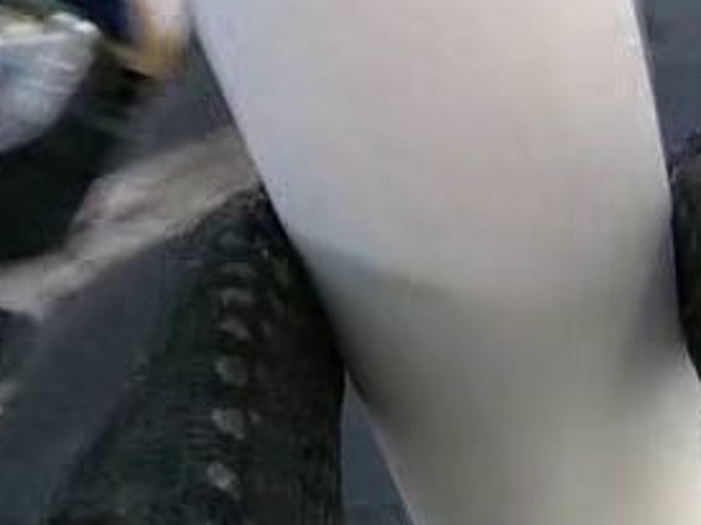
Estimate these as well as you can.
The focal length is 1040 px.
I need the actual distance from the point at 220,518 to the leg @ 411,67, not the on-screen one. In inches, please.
Somewhere around 1.2 inches.
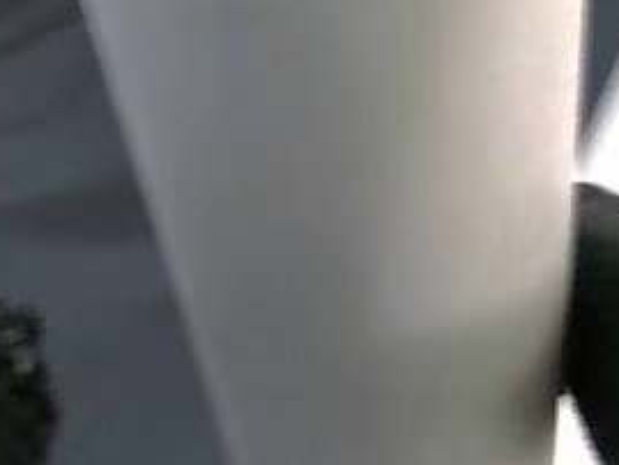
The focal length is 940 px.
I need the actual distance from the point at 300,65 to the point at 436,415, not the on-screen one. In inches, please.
Somewhere around 1.3 inches.
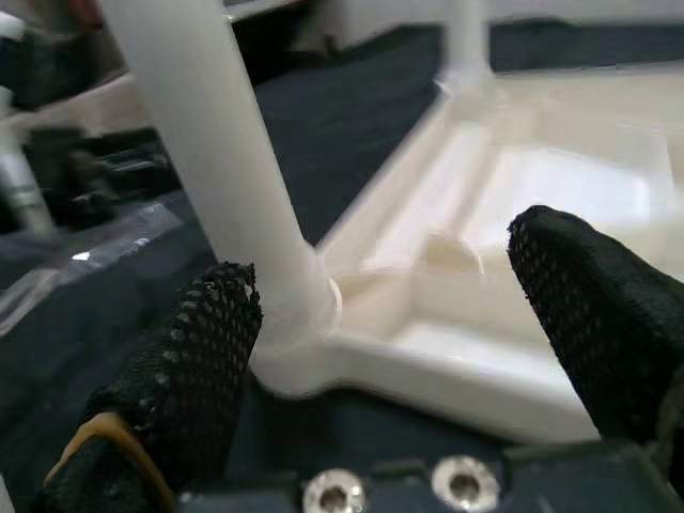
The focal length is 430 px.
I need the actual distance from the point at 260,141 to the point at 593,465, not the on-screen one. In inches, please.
Somewhere around 5.6 inches.
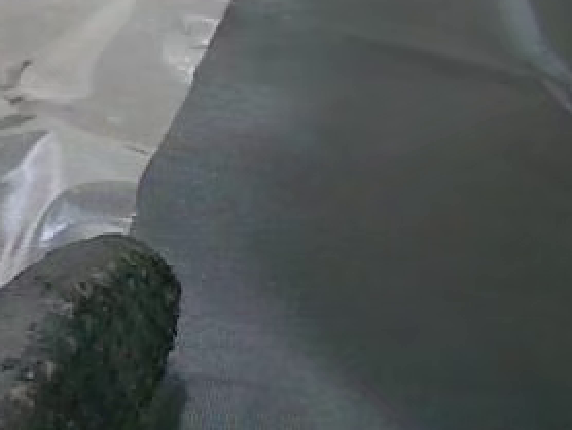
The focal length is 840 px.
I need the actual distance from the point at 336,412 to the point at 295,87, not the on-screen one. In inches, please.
Somewhere around 4.2 inches.
